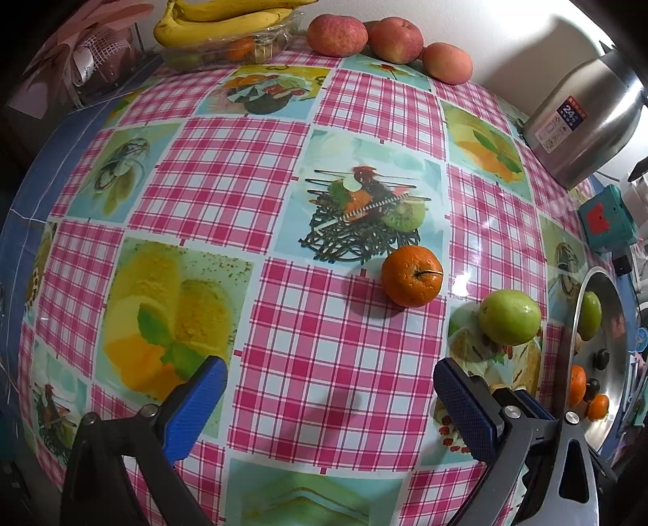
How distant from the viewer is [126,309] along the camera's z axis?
0.438 ft

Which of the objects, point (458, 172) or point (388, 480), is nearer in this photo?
point (388, 480)

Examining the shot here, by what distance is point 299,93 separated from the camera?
190mm

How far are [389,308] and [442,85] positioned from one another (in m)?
0.32

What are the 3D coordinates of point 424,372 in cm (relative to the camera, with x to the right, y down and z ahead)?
(6.2, 5.7, 14.5)

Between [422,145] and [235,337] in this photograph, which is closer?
[235,337]

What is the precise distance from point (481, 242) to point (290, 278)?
0.493ft

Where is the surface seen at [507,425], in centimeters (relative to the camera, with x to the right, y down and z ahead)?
(6.0, 4.7, 5.7)

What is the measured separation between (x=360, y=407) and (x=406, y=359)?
4.1 cm

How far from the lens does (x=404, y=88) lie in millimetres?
212

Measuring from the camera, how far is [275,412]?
13.1cm

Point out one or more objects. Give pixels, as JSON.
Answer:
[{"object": "steel kettle", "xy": [587, 126]}]

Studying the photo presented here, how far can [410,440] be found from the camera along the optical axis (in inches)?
5.23

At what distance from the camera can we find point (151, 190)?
0.510 feet

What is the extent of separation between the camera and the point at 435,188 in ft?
0.59

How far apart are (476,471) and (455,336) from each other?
0.12 meters

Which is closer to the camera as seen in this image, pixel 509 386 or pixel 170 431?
pixel 170 431

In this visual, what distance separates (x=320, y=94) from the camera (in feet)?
0.63
